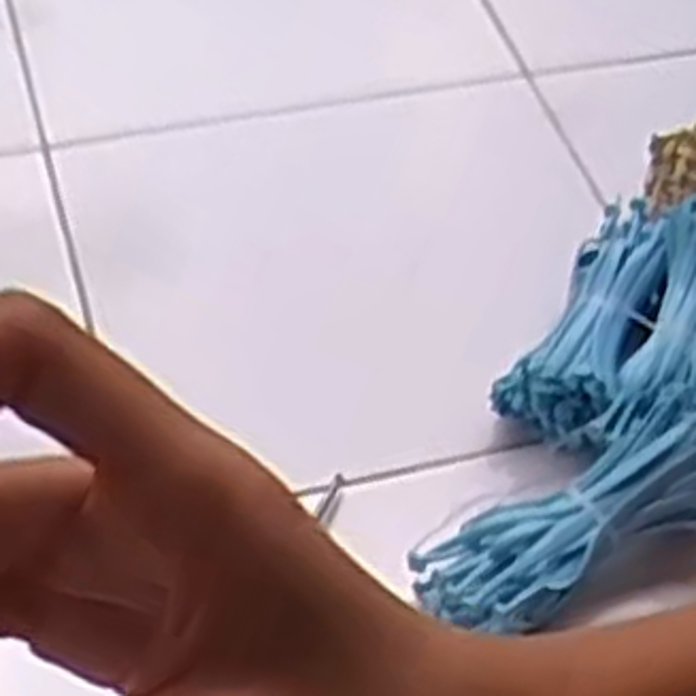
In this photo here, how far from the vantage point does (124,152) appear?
1183mm

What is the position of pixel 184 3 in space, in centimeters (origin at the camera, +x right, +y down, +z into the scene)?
(-13.7, -29.2, 132.7)

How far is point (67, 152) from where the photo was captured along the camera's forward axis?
1159 mm

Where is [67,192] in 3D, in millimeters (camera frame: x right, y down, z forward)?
(-214, -117, 1188)

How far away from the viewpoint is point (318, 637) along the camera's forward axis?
0.232m

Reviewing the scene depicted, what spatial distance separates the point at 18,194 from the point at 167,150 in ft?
0.395

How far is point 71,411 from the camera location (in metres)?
0.222

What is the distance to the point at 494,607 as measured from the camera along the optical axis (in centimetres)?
80.5

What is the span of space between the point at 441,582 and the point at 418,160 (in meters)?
0.498

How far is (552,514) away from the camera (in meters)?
0.830

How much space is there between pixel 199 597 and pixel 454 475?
2.302ft

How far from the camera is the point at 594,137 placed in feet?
4.003

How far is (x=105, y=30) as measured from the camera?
1.300 meters

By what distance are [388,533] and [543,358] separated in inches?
5.67

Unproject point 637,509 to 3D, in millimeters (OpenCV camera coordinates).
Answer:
(168, 94, 838)

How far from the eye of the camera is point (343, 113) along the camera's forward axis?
3.923 ft
